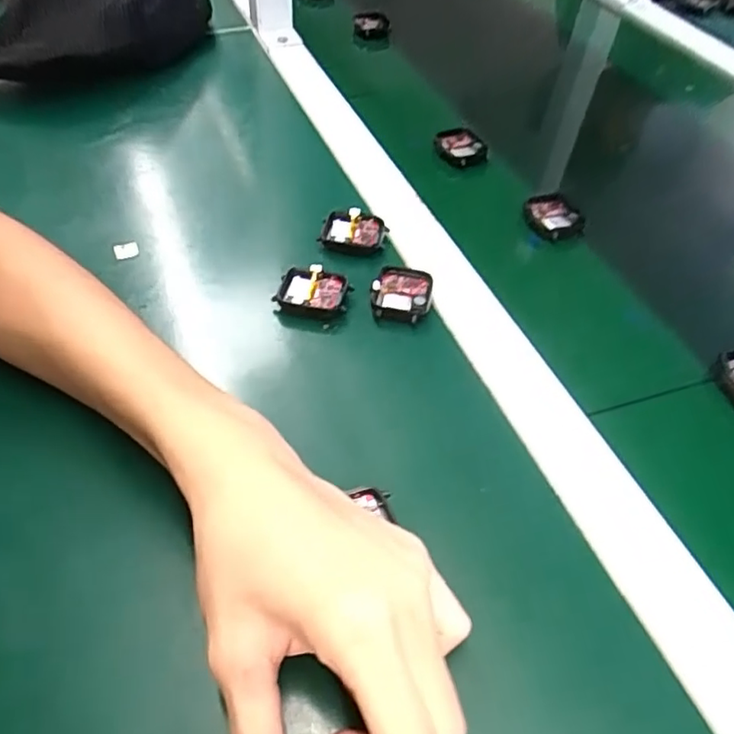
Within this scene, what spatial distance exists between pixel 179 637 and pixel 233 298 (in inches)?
19.87

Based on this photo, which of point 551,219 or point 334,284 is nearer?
point 334,284

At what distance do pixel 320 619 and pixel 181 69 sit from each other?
568mm

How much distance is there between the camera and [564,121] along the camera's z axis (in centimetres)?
91.2

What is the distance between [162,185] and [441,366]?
0.381 meters

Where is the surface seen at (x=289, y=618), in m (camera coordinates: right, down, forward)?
(-0.029, 0.090, 0.199)

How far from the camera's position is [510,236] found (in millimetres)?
589

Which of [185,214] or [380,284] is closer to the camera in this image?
[380,284]

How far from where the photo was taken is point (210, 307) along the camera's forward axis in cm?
70.7

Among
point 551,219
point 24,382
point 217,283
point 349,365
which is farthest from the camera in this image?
point 217,283

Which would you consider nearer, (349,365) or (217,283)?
(349,365)

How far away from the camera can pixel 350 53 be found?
736mm

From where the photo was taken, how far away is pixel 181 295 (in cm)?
69.4

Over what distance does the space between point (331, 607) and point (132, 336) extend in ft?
0.560

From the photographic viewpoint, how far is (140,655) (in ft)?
0.802

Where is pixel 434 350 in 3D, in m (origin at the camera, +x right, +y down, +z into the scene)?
(0.040, -0.008, 0.380)

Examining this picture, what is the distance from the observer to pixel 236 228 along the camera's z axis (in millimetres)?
650

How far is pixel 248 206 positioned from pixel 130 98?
0.145 meters

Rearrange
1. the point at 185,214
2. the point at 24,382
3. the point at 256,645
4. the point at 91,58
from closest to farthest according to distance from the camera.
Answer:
the point at 256,645 → the point at 24,382 → the point at 91,58 → the point at 185,214

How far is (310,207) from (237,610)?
1.704 ft

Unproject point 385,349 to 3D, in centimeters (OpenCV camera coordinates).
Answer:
(0.9, -0.9, 38.6)

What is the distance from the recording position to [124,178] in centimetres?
49.4

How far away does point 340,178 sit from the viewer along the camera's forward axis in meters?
0.612
